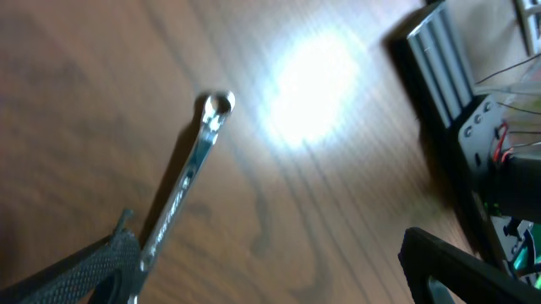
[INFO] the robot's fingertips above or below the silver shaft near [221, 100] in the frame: below
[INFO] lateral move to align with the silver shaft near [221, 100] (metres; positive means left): 0.031
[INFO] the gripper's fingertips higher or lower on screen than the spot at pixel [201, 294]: higher
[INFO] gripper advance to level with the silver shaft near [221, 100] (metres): 0.102
